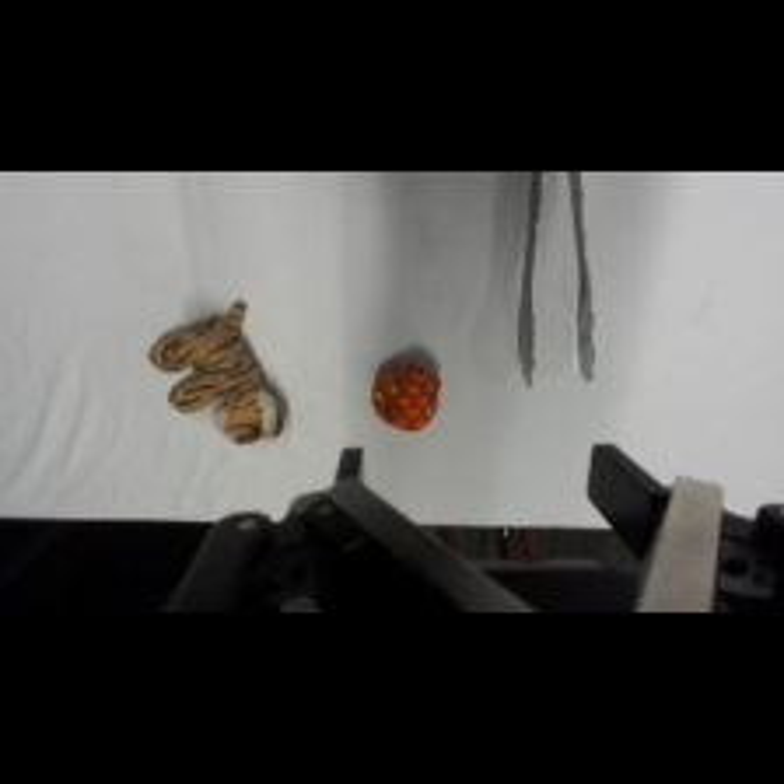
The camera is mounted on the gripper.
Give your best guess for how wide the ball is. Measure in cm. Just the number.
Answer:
6.0
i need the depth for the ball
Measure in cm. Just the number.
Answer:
38.9
